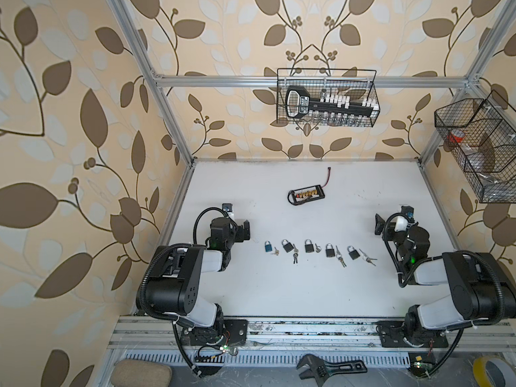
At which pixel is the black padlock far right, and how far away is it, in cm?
(354, 254), 91.9 cm
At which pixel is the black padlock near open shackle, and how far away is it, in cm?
(309, 248), 93.5 cm
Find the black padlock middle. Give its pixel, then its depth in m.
(330, 252), 0.921 m
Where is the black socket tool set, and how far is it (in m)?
(299, 103), 0.864 m
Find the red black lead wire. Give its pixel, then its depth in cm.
(329, 168), 119.4 cm
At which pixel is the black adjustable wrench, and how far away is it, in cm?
(319, 371), 68.2 cm
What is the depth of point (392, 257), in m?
0.731
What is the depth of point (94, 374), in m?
0.689
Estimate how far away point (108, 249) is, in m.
0.735
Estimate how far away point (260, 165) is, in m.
1.227
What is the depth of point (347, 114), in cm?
88.2
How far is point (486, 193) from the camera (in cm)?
66.2
